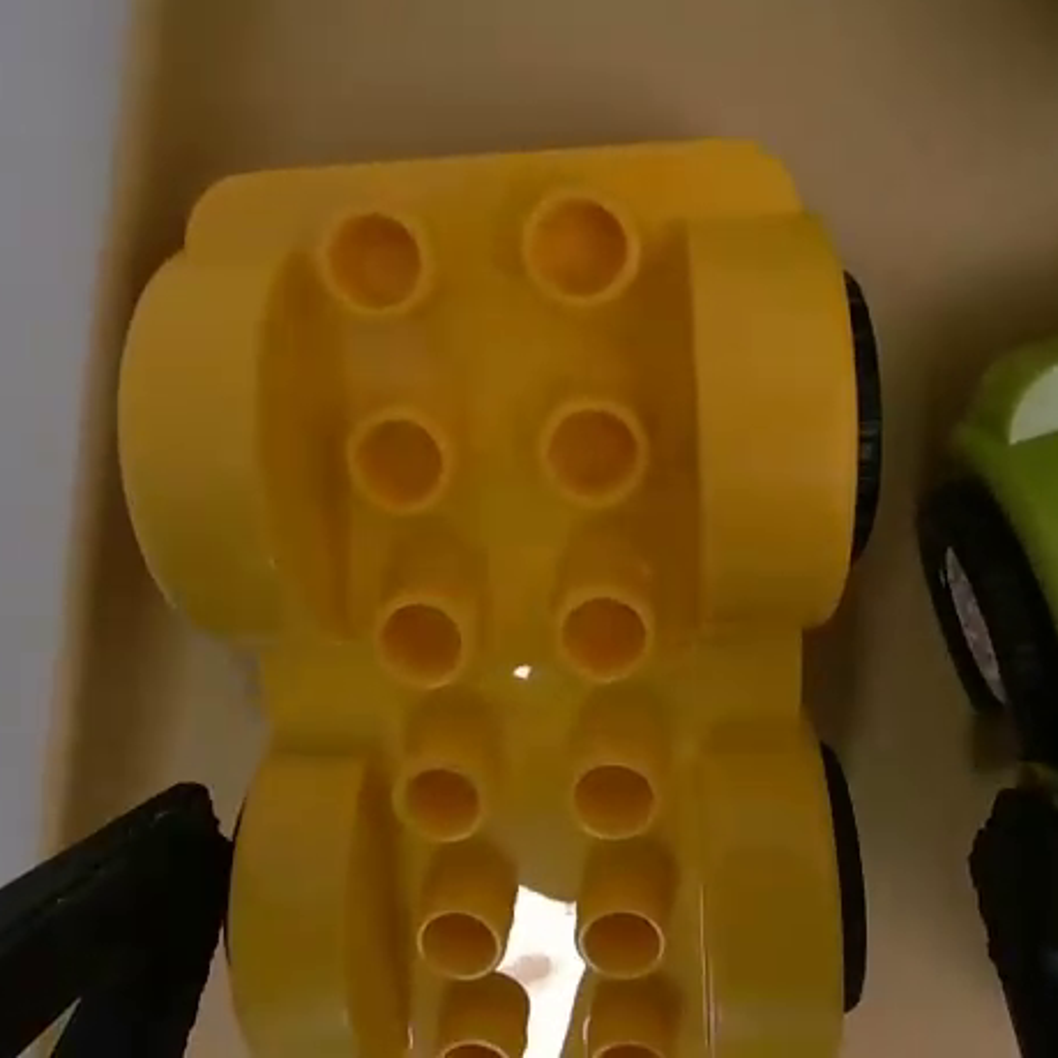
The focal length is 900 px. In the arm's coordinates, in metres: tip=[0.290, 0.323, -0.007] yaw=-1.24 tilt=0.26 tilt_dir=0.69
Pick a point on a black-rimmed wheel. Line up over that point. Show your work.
Black-rimmed wheel: at (1001, 637)
Where the gripper would land: (598, 840)
Gap right in the picture ~ 0.037 m
Gap up in the picture ~ 0.027 m
Picture right, in the arm's axes = (cos(yaw), sin(yaw)) = (cos(-1.24), sin(-1.24)) = (0.325, -0.946)
Picture up, in the arm's axes = (-sin(yaw), cos(yaw)) = (0.946, 0.325)
Move = gap right * picture right + gap up * picture up = 0.037 * (0.325, -0.946) + 0.027 * (0.946, 0.325) = (0.038, -0.026) m
New position = tip + move = (0.290, 0.323) + (0.038, -0.026) = (0.328, 0.297) m
Distance to move = sqrt(0.038**2 + (-0.026)**2) = 0.046 m
Already lined up (within 0.02 m)? 0.046 >= 0.02, so no
